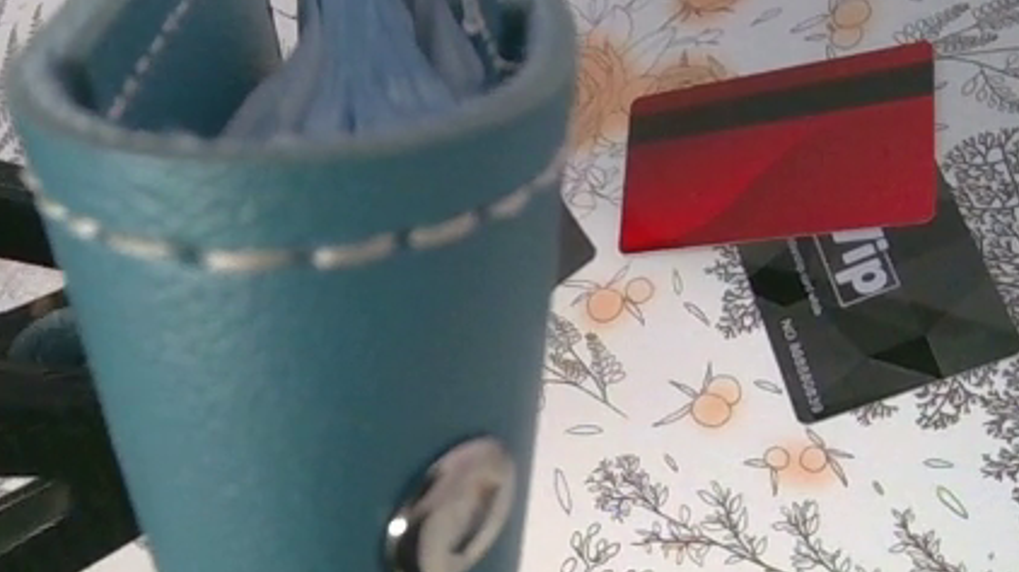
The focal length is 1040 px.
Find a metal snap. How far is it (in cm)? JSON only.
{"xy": [445, 524], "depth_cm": 4.6}
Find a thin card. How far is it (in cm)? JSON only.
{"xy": [880, 305], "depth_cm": 26.5}
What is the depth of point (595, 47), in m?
0.342
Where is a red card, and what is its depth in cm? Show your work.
Location: (773, 155)
Endpoints: (627, 163), (932, 132)
Size in the image = √((932 - 627)² + (163 - 132)²) = 307 px
True size ≈ 8.3 cm
Distance = focal length · true size / size in the image = 1040 · 8.3 / 307 = 28.1 cm
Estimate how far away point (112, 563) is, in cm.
39.6
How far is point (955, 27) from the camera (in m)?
0.276
